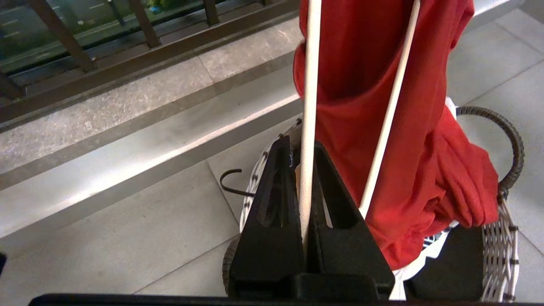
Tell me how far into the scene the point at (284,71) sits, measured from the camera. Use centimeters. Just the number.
69.5

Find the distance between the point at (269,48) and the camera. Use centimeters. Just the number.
61.8

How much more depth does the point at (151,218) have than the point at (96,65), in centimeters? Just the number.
20.7

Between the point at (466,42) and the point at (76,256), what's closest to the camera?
point at (76,256)

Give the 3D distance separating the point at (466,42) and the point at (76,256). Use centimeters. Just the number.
143.8

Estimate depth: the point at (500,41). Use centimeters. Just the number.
100.4

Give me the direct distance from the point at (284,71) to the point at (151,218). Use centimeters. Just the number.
52.6

